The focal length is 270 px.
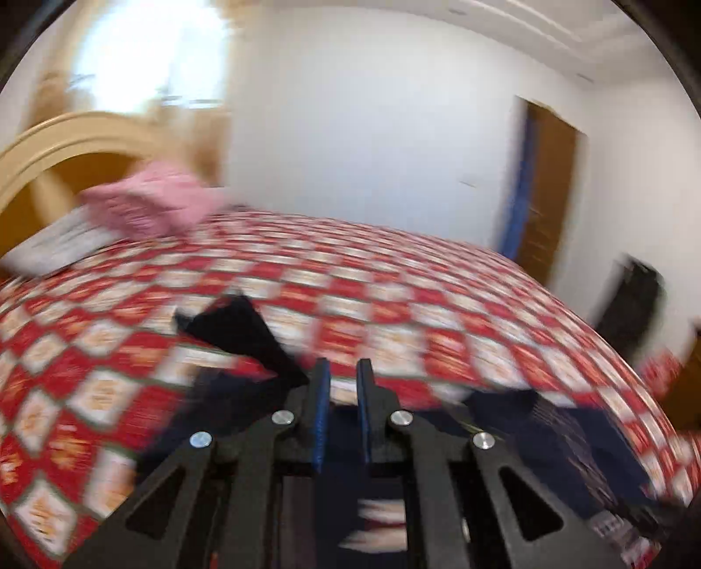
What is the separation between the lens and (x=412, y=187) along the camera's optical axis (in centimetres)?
206.1

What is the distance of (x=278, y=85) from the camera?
5.399 ft

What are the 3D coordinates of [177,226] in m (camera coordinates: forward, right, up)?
(0.794, -0.583, 0.254)

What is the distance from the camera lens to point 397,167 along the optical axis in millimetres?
1989

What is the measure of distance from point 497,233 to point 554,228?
2.036 ft

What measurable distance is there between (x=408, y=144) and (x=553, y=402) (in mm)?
2174

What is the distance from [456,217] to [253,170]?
177.0 centimetres

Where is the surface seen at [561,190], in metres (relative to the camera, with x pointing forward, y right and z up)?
(1.772, 2.101, 1.045)

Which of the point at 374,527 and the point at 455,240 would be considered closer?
the point at 374,527

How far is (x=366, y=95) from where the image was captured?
1.75m

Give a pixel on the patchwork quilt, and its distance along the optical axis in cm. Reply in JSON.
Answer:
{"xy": [394, 315], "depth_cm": 52.7}

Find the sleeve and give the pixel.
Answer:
(239,328)

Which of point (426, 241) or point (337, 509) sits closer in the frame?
point (337, 509)

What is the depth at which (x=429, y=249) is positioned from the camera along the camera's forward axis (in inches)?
45.26

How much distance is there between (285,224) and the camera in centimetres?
118.2

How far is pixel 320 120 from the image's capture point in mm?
1799

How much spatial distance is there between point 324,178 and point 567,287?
104.79 inches

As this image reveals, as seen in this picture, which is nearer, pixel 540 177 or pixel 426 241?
pixel 426 241

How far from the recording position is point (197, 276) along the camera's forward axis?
556mm
